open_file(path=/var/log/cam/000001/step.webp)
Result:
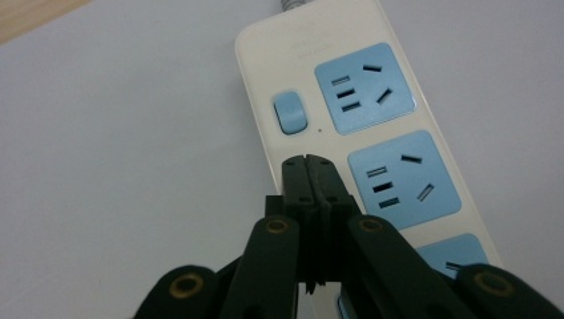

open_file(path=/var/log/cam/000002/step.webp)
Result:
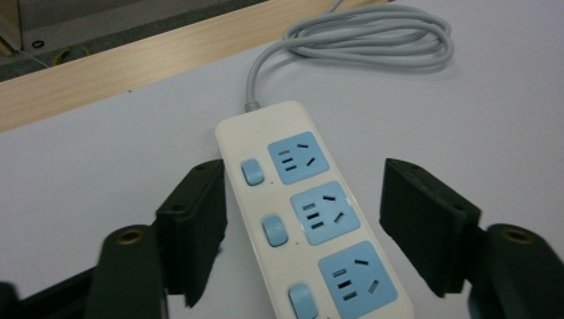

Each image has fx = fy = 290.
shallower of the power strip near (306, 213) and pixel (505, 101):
The power strip near (306, 213)
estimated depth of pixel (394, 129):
0.248m
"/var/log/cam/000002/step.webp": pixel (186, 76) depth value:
0.279m
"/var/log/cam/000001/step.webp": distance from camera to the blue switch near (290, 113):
0.124m
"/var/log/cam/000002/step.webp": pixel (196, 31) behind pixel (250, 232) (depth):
0.176m
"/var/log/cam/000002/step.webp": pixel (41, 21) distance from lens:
1.419m
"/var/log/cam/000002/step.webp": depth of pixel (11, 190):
0.217m
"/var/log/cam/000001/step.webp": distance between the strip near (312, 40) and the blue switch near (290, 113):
0.037m
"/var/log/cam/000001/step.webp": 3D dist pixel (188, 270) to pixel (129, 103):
0.147m
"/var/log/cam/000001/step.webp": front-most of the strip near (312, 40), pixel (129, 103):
The strip near (312, 40)
